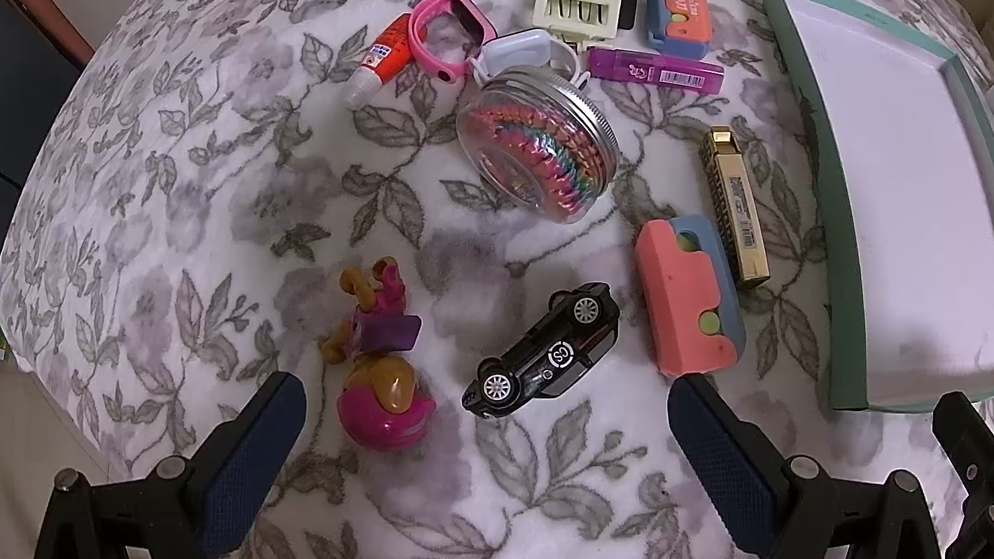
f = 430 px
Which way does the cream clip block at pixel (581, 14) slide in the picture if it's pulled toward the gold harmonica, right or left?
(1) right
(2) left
1
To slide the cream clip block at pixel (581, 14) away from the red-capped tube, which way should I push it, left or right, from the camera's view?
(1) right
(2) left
1
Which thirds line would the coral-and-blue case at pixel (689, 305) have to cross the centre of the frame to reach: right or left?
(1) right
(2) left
2
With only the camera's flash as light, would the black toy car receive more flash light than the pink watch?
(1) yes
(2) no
1
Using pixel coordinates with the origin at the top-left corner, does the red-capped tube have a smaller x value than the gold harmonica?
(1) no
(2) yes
2
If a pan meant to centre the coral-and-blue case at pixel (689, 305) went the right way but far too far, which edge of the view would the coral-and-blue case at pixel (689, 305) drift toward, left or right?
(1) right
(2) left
2
